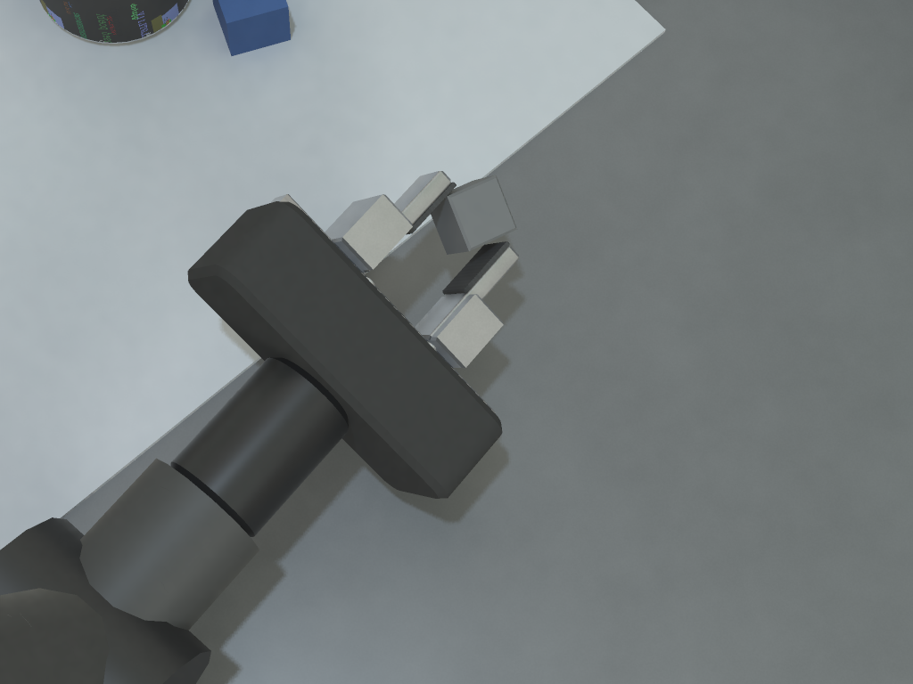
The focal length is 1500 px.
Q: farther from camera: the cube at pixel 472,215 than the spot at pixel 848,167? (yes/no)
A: No.
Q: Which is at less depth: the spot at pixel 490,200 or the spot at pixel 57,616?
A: The spot at pixel 57,616.
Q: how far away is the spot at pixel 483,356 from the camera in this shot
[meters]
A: Approx. 0.657 m.
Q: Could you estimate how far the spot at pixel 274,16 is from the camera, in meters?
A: Approx. 0.676 m.
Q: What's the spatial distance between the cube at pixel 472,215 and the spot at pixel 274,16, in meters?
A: Approx. 0.164 m.
